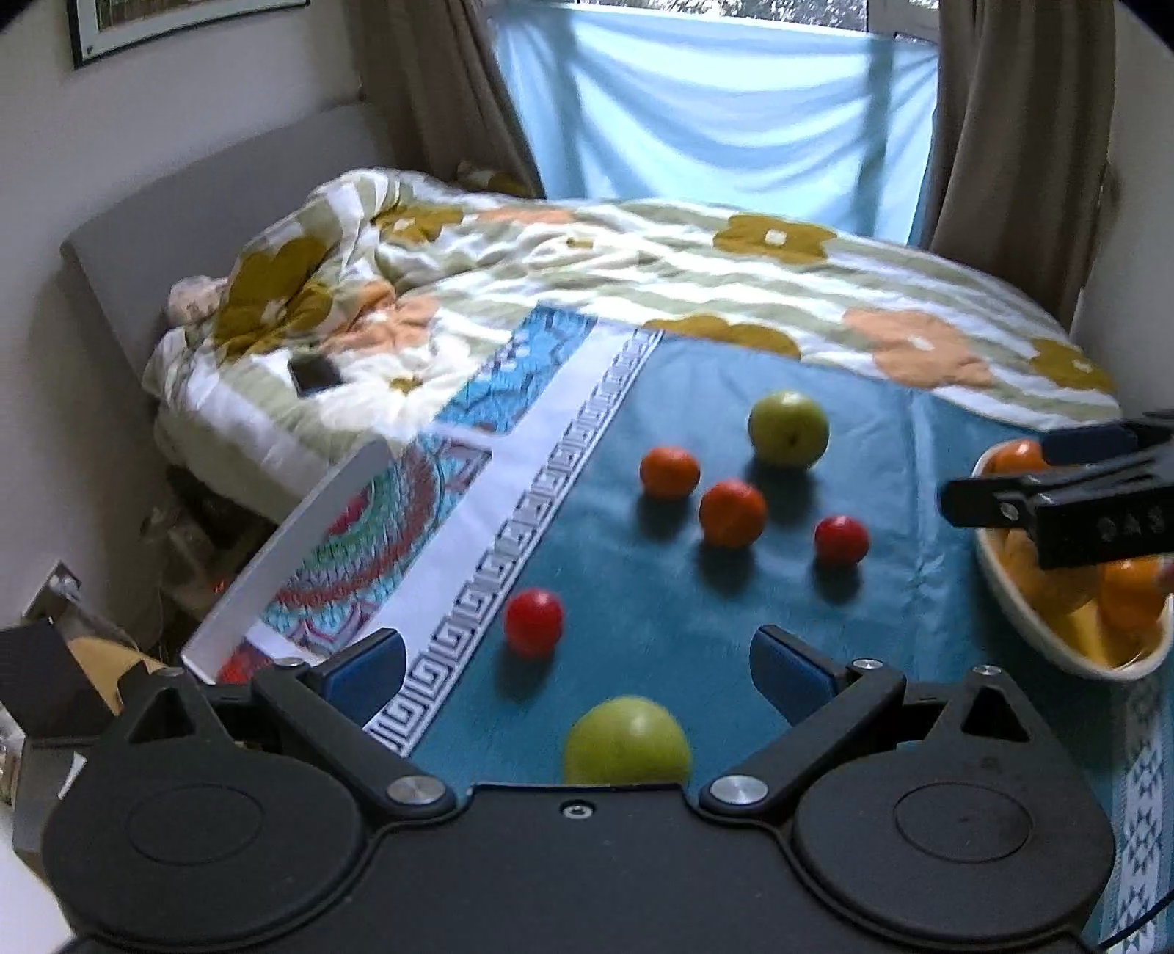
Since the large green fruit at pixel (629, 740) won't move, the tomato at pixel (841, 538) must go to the left in the image to meet it.
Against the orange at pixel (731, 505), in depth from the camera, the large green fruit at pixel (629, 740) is closer.
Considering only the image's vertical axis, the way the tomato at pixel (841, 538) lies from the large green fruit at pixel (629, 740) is up.
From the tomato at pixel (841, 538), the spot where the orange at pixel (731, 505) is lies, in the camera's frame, 6.4cm to the left, 1.8cm up and 1.1cm forward.
